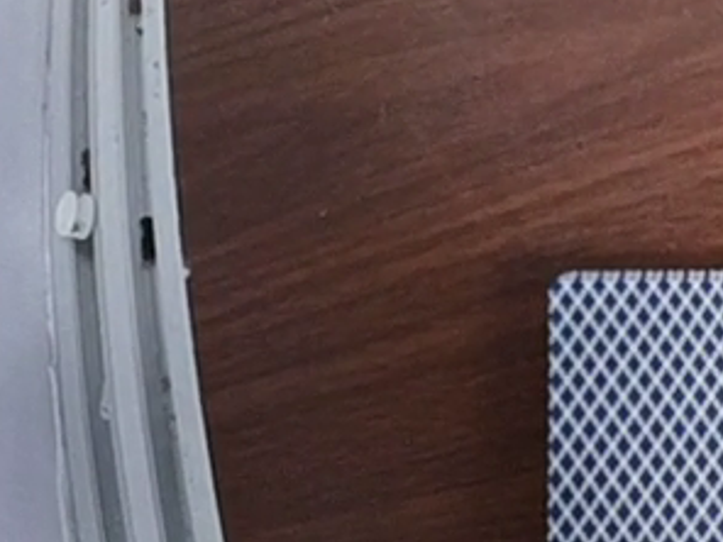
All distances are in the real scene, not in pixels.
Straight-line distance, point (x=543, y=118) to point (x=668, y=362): 7 centimeters.
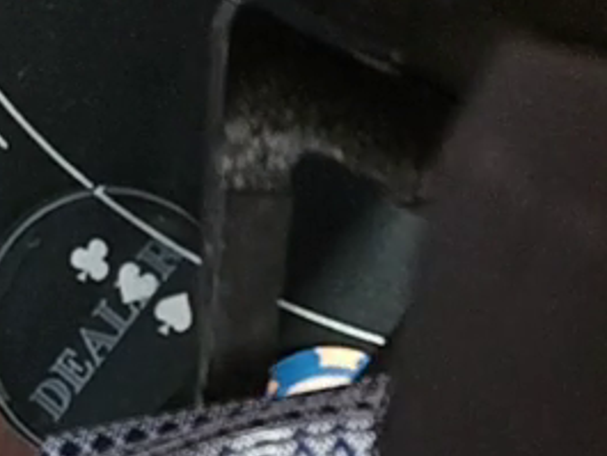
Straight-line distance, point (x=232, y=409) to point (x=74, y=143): 11 centimeters.
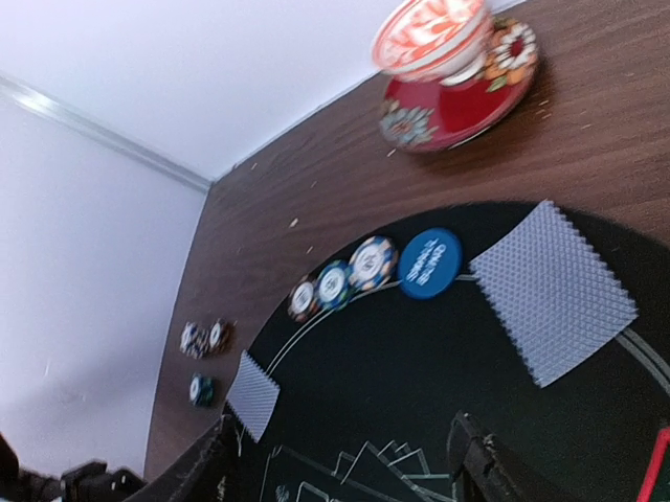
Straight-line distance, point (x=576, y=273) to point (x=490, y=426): 9 centimeters.
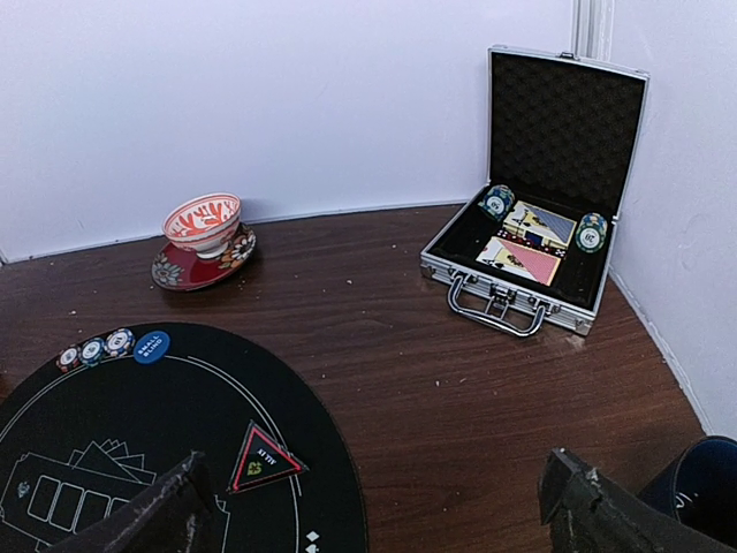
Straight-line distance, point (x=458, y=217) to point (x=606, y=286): 21 centimeters.
